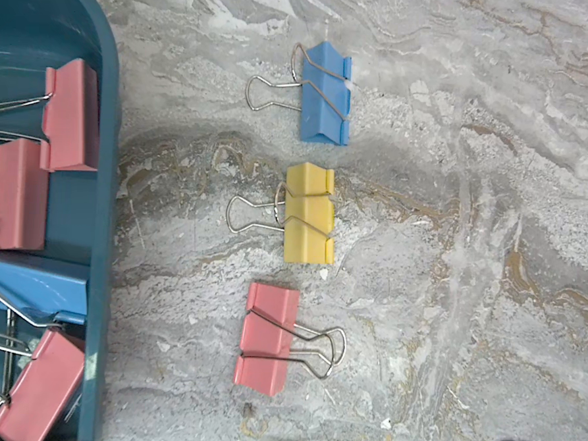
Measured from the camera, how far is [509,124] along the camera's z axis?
28.3cm

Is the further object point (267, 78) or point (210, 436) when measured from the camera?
point (267, 78)

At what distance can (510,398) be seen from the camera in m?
0.27

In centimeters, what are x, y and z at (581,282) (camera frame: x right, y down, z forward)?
(18.4, 3.7, 28.1)

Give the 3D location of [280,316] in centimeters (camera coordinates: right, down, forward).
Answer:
(-0.7, 4.7, 23.3)

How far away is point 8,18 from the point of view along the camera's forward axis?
223 millimetres

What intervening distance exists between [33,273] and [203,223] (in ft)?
0.28

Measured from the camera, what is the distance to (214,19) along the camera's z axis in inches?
10.28

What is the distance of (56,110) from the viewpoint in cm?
22.9

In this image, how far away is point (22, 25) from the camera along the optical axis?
0.749 ft

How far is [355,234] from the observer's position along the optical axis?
262 millimetres

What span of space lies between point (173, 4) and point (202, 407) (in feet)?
0.70

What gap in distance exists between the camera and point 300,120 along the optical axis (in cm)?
26.3

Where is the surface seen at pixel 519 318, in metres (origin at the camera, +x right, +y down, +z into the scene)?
(0.139, 0.056, 0.272)

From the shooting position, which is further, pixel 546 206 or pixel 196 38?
pixel 546 206

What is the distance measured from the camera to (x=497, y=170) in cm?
27.9

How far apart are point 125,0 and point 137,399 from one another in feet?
0.68

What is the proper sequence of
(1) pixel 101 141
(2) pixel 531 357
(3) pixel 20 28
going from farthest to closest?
(2) pixel 531 357 → (3) pixel 20 28 → (1) pixel 101 141

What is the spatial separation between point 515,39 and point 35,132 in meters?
0.30

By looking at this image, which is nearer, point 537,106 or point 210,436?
point 210,436

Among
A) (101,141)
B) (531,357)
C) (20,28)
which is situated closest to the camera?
(101,141)

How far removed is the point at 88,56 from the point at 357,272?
184 mm

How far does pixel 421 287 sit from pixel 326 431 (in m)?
0.10
